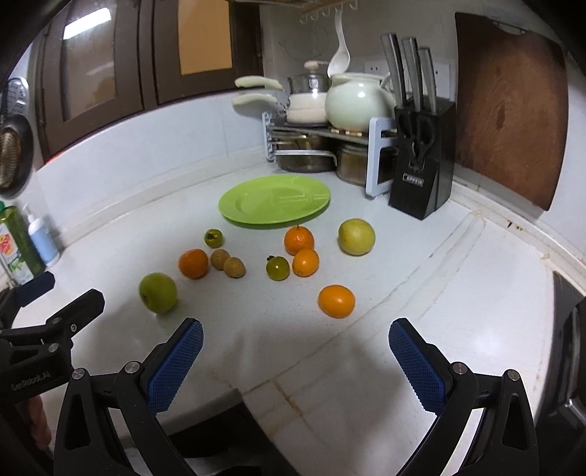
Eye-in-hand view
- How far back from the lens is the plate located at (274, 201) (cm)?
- I'd say 44.6 centimetres.
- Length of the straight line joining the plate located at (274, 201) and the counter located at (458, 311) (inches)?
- Straight line: 14.8 inches.
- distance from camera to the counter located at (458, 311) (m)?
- Looks like 0.211 metres.
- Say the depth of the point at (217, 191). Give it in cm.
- It's roughly 52.5 centimetres from the lens.
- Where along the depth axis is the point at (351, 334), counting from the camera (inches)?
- The camera is 8.3 inches from the point at (351, 334).
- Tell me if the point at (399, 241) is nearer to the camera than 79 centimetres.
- yes
